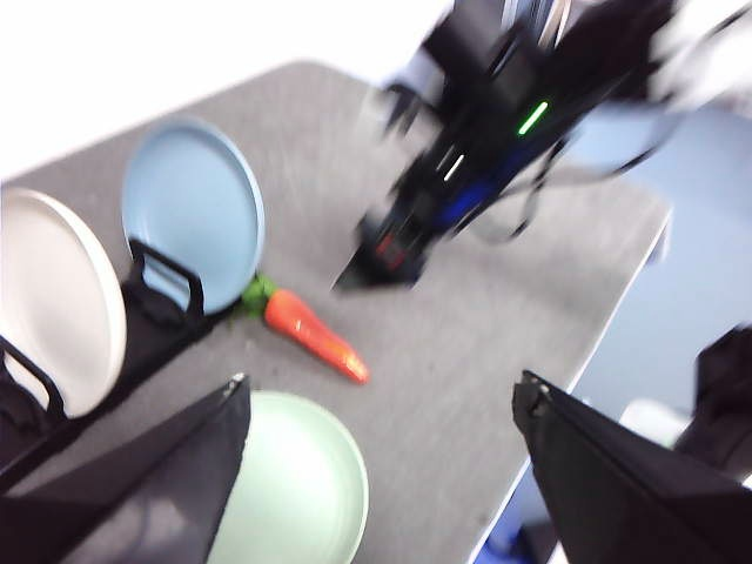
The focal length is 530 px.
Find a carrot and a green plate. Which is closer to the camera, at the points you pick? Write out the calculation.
Carrot: at (311, 333), depth ≈ 57.3 cm
Green plate: at (300, 487), depth ≈ 47.5 cm
Depths: 47.5 < 57.3
Closer: green plate
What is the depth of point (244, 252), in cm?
55.6
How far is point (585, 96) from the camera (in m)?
0.379
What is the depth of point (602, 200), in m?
0.847
